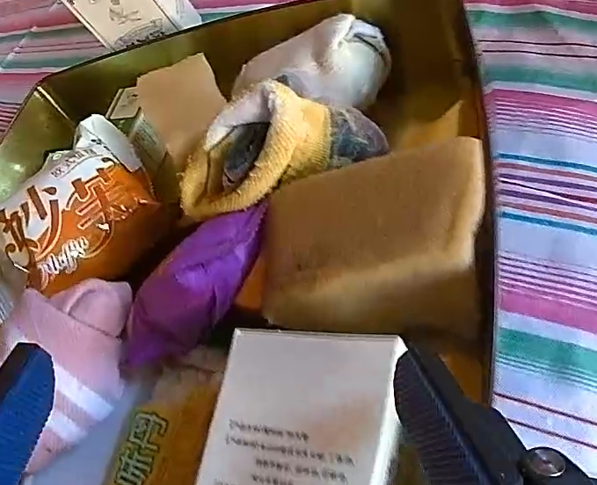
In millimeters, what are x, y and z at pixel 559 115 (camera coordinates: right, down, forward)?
(122, -55, 224)

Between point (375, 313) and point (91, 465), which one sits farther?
point (91, 465)

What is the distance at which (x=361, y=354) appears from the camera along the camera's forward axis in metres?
0.142

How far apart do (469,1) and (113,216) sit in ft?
0.755

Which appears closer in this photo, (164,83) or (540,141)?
(540,141)

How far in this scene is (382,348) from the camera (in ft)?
0.463

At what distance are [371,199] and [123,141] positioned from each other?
0.469 feet

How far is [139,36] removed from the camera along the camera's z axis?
1.042 feet

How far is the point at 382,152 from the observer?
0.209 m

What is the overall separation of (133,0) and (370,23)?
14.7 centimetres

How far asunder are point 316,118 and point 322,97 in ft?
0.143

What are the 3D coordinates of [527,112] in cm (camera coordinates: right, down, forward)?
(10.8, -5.7, 23.1)

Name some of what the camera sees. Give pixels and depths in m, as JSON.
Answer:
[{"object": "white sock", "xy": [338, 53], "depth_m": 0.229}, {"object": "big tan sponge", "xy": [384, 228], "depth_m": 0.160}, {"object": "orange snack bag", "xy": [68, 228], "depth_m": 0.216}, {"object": "purple wrapper", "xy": [189, 281], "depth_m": 0.177}, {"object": "yellow-cuffed sock", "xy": [270, 141], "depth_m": 0.188}]

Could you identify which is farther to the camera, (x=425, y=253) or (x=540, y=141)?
(x=540, y=141)

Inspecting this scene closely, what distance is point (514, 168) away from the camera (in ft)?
0.719

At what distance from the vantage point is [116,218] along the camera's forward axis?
0.744 ft

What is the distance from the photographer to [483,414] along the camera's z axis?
90 mm

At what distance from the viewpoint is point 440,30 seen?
0.243m
